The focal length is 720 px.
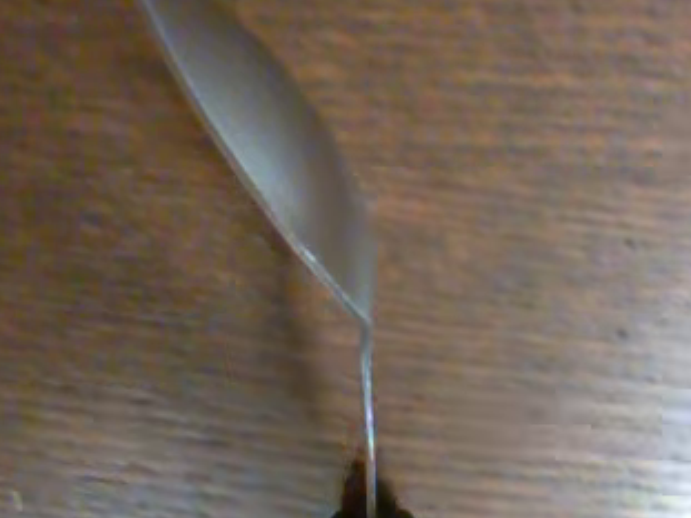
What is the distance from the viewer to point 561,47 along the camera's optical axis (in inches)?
3.11

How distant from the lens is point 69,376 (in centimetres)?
9.2

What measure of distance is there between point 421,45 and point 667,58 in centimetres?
2.7

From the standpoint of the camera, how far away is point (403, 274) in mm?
86

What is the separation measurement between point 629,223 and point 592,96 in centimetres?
1.5

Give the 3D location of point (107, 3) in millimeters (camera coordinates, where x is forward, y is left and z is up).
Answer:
(80, 25, 27)

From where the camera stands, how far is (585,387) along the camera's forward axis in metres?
0.09

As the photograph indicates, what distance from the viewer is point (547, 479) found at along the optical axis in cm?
9.3

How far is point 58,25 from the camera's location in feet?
0.27

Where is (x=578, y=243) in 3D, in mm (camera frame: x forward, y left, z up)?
(84, -28, 2)

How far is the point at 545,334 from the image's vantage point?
0.09 m

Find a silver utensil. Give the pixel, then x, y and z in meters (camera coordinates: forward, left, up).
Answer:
(261, 125), at (0.080, 0.009, 0.014)

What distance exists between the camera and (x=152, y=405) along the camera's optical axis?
93 millimetres

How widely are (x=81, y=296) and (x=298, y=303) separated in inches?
1.05

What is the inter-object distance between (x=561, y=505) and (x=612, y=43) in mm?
58
